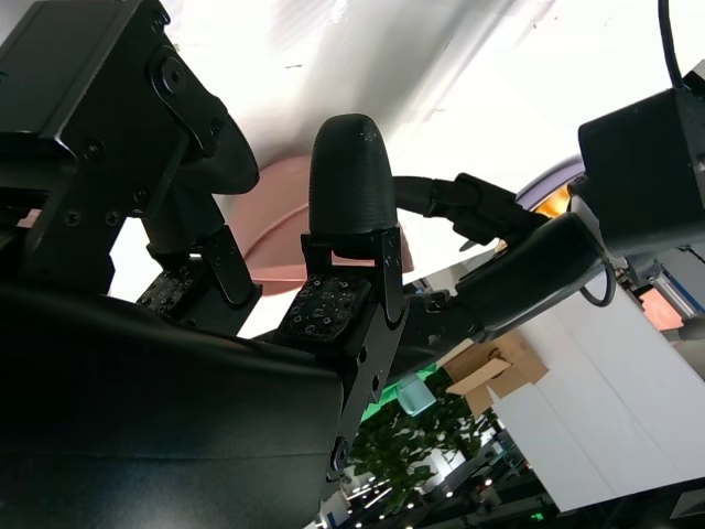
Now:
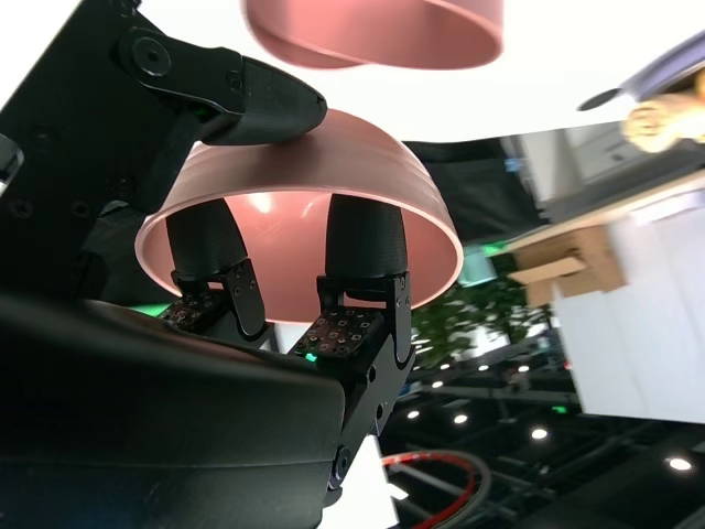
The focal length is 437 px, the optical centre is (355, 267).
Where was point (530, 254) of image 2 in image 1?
[458, 365]
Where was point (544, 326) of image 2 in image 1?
[492, 431]
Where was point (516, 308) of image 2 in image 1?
[461, 420]
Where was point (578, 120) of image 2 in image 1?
[463, 253]
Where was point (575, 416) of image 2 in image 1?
[555, 518]
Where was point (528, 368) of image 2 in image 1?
[492, 481]
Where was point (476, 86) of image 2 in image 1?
hidden
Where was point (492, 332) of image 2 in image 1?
[447, 452]
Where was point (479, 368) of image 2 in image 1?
[446, 496]
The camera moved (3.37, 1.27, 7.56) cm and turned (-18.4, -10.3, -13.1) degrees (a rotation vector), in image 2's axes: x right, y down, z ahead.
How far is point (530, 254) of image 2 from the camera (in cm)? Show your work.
Match in image 1: (458, 365)
Lens distortion: small
Corrected for the turn = (458, 365) rotated by (18.4, 10.3, 13.1) degrees = (531, 256)
Parallax in y = 256 − 254 = 2 px, too small to triangulate
Estimated depth ≈ 227.1 cm
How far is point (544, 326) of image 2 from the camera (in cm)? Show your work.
Match in image 1: (492, 431)
Lens distortion: small
Corrected for the turn = (492, 431) rotated by (18.4, 10.3, 13.1) degrees = (544, 325)
Parallax in y = 325 − 326 = -1 px, too small to triangulate
Estimated depth ≈ 412.8 cm
